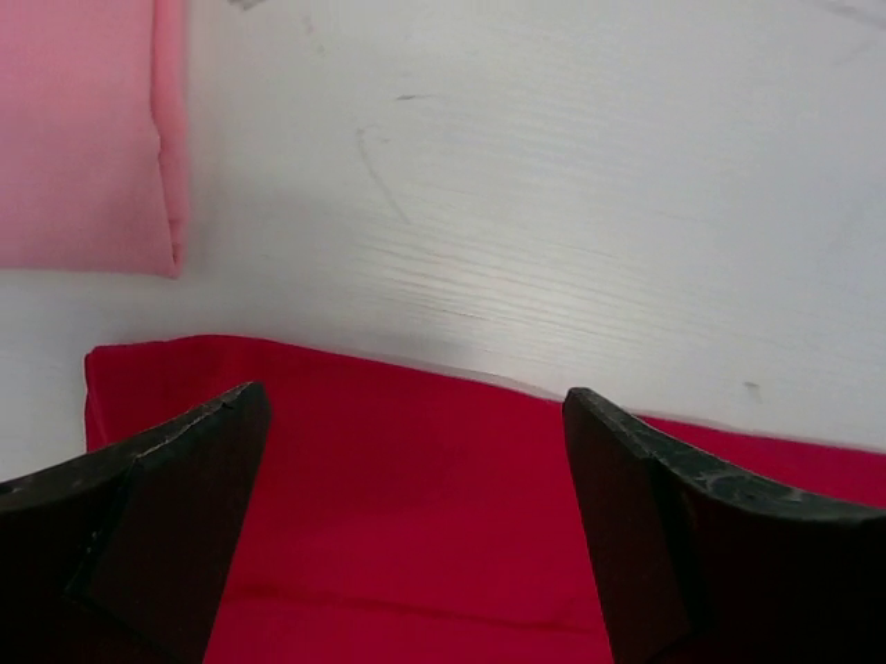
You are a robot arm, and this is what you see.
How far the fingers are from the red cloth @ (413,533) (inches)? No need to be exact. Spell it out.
four inches
